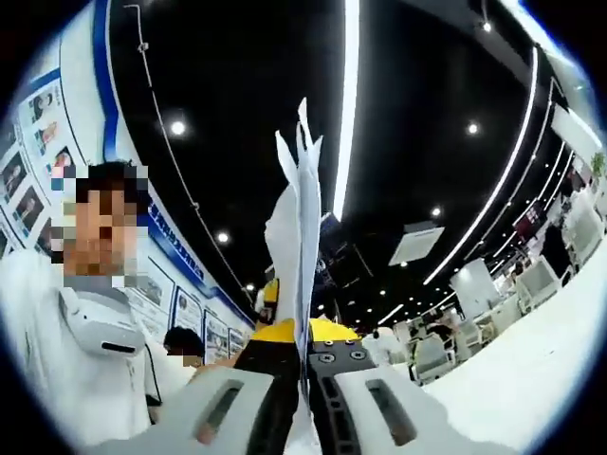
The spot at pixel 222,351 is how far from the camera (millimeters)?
Roughly 2713 mm from the viewpoint.
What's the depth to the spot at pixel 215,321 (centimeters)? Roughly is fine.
It's about 284 cm away.
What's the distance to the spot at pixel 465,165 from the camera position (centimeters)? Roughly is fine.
The camera is 246 cm from the spot at pixel 465,165.
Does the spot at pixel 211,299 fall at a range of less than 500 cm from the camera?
yes
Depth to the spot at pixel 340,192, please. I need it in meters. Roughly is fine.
Somewhere near 2.16 m.
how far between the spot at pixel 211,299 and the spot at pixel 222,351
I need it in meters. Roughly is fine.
About 0.94 m, straight-line.
